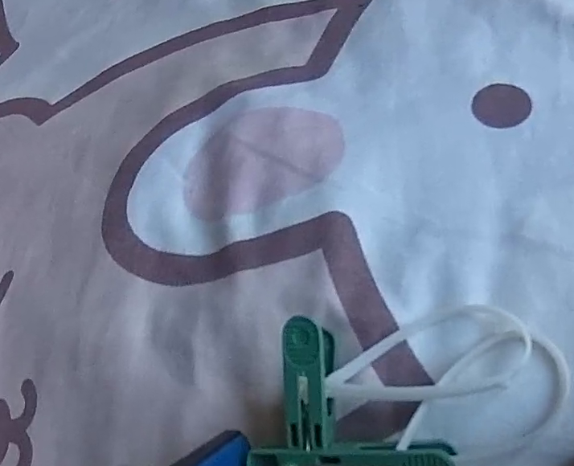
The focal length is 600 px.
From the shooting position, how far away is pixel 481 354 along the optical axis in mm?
155

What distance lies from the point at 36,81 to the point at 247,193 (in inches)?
6.42

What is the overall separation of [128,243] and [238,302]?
54mm

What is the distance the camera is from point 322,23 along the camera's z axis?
0.241m

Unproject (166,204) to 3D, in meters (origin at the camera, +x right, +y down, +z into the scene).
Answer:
(-0.044, -0.011, 0.215)

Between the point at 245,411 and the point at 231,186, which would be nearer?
the point at 245,411

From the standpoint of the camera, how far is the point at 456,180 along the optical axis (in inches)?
7.24

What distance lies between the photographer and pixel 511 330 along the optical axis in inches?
6.10

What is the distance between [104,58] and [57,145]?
0.172 ft

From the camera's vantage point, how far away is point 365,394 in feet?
0.513

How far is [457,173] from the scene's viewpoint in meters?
0.185

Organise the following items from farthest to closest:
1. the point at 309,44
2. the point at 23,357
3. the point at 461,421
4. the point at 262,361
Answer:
the point at 309,44
the point at 23,357
the point at 262,361
the point at 461,421

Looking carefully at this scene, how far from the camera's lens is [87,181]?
0.775 ft

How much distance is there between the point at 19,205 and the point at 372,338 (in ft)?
0.554

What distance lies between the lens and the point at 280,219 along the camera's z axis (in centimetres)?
19.5

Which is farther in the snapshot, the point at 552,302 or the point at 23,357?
the point at 23,357

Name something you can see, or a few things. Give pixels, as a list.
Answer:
- white cord [478, 369]

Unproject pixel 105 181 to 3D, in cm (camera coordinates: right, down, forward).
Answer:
(-7.3, -2.1, 23.2)
